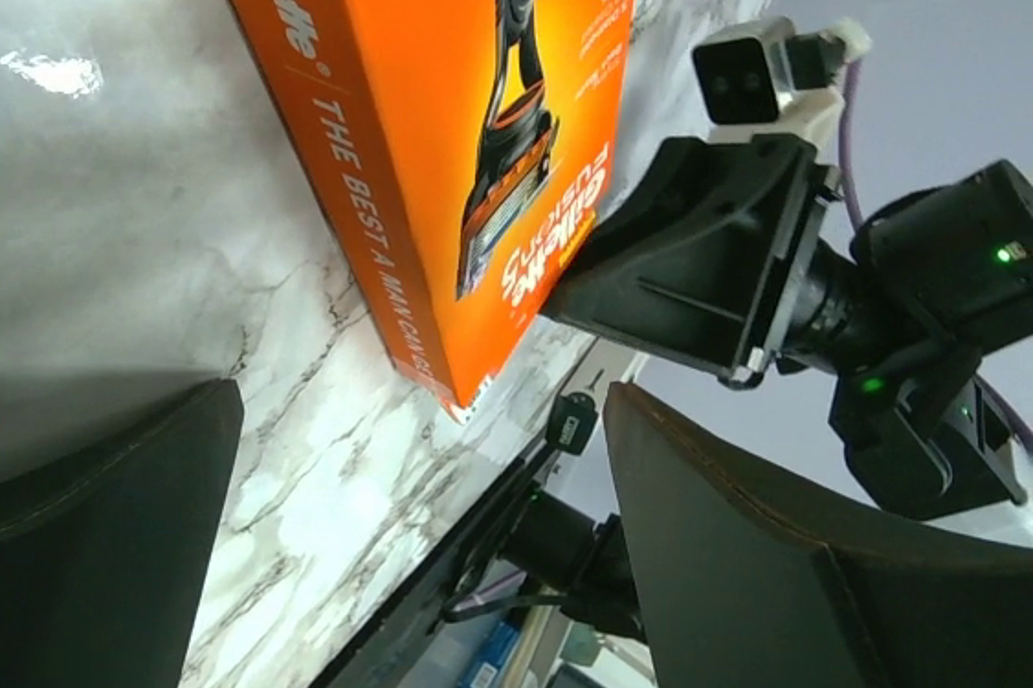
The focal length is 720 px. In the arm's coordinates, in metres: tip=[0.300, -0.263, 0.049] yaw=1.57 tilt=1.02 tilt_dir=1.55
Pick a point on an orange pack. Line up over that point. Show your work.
Orange pack: at (435, 10)
Spot straight below the gripper: (286, 326)
Gap right in the picture ≈ 0.024 m
Gap up in the picture ≈ 0.071 m
Picture right, in the arm's axes = (cos(yaw), sin(yaw)) = (cos(1.57), sin(1.57)) = (0.001, 1.000)
Picture up, in the arm's axes = (-sin(yaw), cos(yaw)) = (-1.000, 0.001)
Move = gap right * picture right + gap up * picture up = 0.024 * (0.001, 1.000) + 0.071 * (-1.000, 0.001) = (-0.071, 0.024) m
Goal = tip + move = (0.300, -0.263) + (-0.071, 0.024) = (0.229, -0.239) m
Distance to move = sqrt((-0.071)^2 + 0.024^2) = 0.075 m
Lined up to begin with (within 0.02 m)? 0.075 >= 0.02, so no
